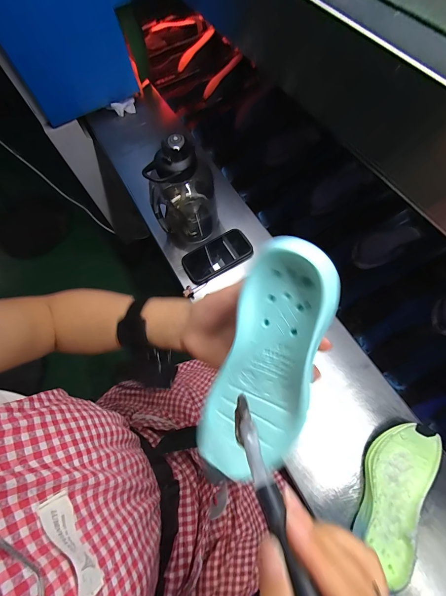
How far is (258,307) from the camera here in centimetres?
22.9

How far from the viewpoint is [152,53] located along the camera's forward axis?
1044 mm

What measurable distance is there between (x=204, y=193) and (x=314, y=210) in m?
0.29

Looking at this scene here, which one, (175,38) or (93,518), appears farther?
(175,38)

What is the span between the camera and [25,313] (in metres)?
0.29

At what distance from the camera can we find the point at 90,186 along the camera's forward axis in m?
1.25

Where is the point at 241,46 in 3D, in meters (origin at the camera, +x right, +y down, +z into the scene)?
(0.061, -0.826, 0.931)

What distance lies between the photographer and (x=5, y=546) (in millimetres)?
159

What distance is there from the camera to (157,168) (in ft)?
1.65

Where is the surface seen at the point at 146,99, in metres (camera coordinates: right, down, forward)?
(-0.255, -0.659, 0.938)

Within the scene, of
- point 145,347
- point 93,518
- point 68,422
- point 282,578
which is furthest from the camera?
point 145,347

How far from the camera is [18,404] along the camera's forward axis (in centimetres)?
21.9

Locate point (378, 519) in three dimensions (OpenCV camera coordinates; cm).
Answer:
(23.2, 32.9, 42.2)

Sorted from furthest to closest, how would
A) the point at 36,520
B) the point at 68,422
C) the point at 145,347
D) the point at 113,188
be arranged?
the point at 113,188, the point at 145,347, the point at 68,422, the point at 36,520

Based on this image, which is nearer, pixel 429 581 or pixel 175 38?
pixel 429 581

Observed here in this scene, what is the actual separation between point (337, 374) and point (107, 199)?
1.25m

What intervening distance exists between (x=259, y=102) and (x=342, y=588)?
988 mm

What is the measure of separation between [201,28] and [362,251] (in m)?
1.07

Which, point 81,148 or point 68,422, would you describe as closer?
point 68,422

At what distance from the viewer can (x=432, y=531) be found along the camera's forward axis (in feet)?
1.44

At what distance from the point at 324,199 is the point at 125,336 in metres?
0.61

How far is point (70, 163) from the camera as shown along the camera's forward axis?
1099 mm

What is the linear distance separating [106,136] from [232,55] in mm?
509
